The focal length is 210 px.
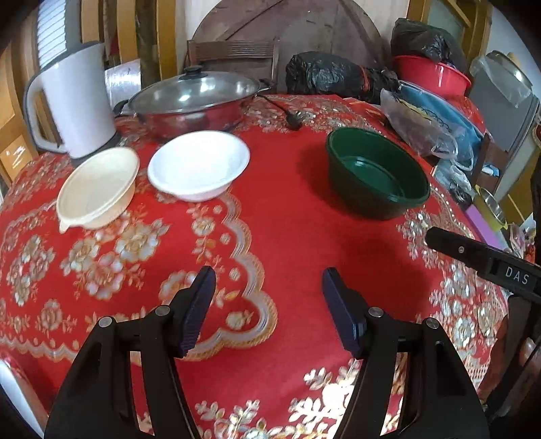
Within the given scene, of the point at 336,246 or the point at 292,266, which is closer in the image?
the point at 292,266

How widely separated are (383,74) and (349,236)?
1013 mm

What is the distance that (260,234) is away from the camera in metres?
0.239

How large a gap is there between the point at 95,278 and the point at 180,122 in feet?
0.859

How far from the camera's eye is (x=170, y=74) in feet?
2.207

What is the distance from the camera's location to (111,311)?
0.159 m

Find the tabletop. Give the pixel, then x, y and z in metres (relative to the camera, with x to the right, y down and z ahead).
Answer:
(287, 209), at (0.025, -0.016, 0.265)

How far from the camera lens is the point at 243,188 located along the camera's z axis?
0.917 ft

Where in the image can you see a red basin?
[432,76]

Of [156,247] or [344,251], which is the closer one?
[156,247]

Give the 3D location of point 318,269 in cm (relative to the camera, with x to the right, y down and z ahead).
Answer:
(5.5, 5.2, 21.8)

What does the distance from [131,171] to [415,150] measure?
616 millimetres

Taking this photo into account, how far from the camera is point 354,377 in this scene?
14.7cm

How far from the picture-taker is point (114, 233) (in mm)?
215

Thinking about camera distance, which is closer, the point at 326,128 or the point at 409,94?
the point at 326,128

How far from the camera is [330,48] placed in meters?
0.796

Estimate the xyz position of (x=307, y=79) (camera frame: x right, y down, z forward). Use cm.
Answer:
(14.0, -49.7, 60.0)

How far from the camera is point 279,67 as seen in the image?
78.0 centimetres

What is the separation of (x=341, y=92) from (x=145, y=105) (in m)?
0.661
